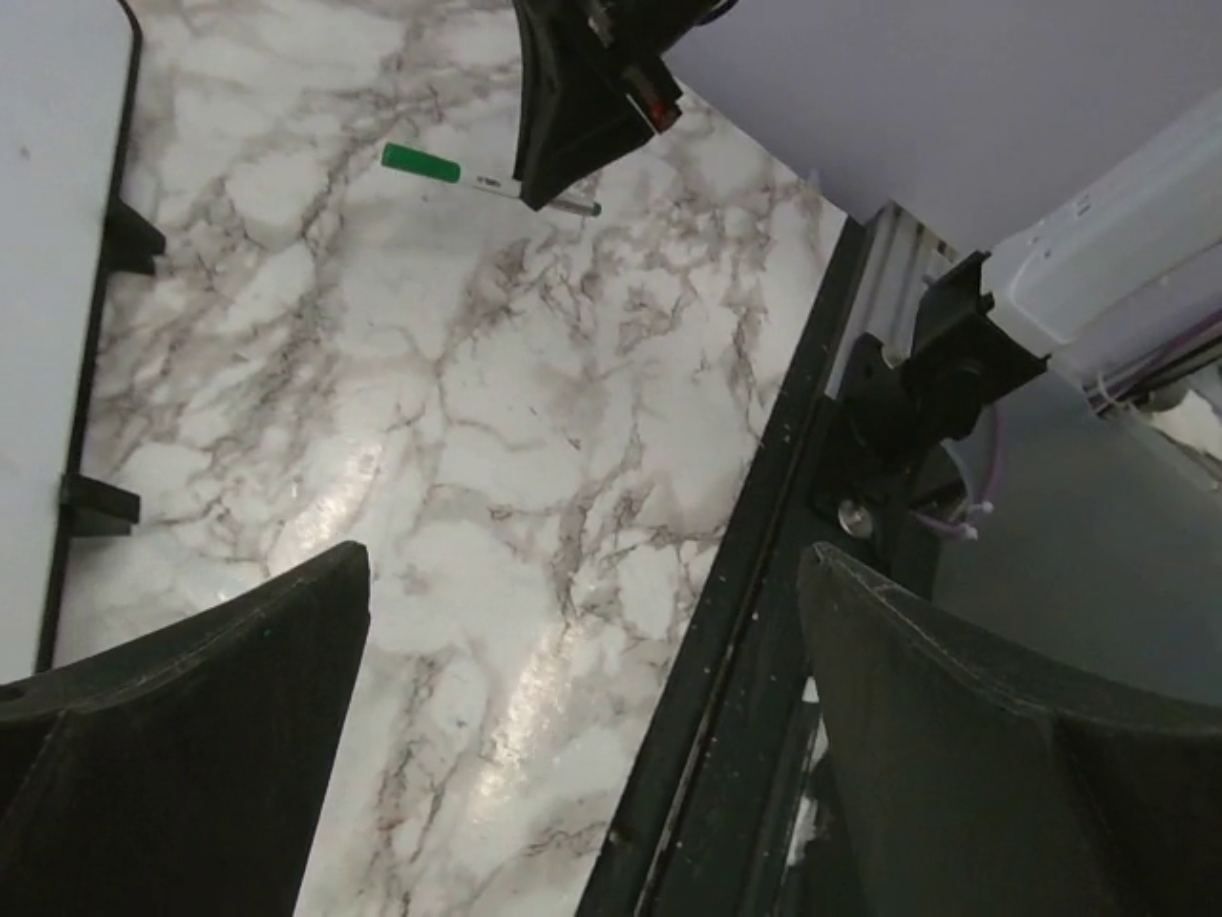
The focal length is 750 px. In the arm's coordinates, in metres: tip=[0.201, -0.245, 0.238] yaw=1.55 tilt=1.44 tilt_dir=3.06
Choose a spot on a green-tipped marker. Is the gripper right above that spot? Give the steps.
Green-tipped marker: at (422, 163)
Going straight down, the gripper lands at: (370, 757)
Offset right in the image ≈ -0.037 m (measured in the arm's xy plane; from this camera angle, the point appears right of the landing spot)
Offset up in the image ≈ 0.270 m
Image right, in the arm's axes = (cos(yaw), sin(yaw)) = (cos(1.55), sin(1.55)) = (0.021, 1.000)
Image up, in the arm's axes = (-sin(yaw), cos(yaw)) = (-1.000, 0.021)
Move = offset right × image right + offset up × image up = -0.037 × (0.021, 1.000) + 0.270 × (-1.000, 0.021) = (-0.271, -0.031) m
Goal = tip + move = (0.201, -0.245) + (-0.271, -0.031) = (-0.070, -0.276) m
Length of the move = √((-0.271)² + (-0.031)²) = 0.273 m
Lined up (within 0.02 m)? 0.273 ≥ 0.02, so no
